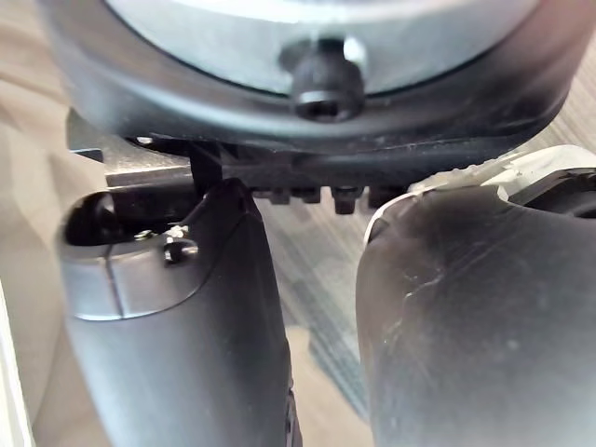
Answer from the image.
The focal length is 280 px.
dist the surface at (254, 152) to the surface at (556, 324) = 65 millimetres
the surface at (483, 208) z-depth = 76 millimetres
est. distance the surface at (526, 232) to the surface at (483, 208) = 16 millimetres
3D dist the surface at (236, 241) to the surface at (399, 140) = 40 millimetres
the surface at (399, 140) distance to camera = 55 millimetres
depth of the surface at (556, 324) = 45 millimetres
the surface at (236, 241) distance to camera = 63 millimetres
